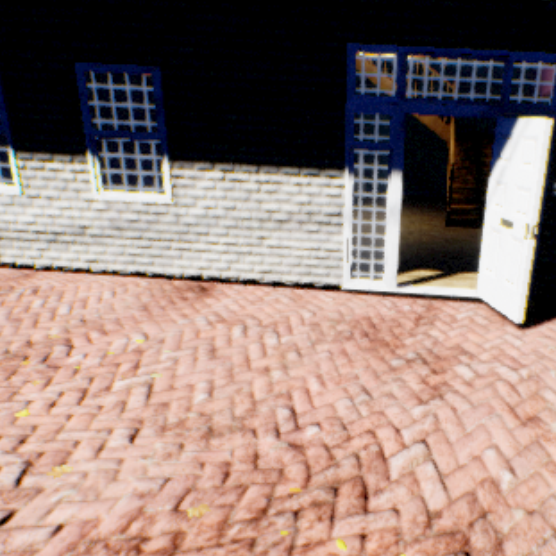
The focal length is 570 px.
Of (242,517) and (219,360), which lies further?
(219,360)

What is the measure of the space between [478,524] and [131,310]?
4972 millimetres

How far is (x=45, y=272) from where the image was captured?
8.72 m

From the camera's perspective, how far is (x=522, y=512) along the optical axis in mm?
3104

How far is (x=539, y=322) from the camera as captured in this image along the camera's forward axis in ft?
21.6

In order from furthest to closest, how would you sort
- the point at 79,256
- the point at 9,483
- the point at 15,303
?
the point at 79,256
the point at 15,303
the point at 9,483

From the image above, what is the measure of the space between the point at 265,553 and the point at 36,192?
268 inches

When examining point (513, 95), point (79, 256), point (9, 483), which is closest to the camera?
point (9, 483)

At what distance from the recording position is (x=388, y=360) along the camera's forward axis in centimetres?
548

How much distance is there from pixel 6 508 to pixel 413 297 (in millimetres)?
5519

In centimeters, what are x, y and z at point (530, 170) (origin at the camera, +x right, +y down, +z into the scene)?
(272, -115, 595)

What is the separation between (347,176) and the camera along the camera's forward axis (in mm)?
7367

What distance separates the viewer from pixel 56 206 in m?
8.48

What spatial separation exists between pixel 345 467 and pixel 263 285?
4.75 metres

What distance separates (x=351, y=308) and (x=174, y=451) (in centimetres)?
367

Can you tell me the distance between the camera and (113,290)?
7836 millimetres

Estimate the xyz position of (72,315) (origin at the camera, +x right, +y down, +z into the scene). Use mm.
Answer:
(-2167, 472, 6823)

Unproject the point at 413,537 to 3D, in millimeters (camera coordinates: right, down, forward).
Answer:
(750, 1447, 2949)

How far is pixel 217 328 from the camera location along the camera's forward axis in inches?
252

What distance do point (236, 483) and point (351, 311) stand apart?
375 centimetres

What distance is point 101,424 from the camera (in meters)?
4.33

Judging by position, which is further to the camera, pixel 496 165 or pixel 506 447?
pixel 496 165
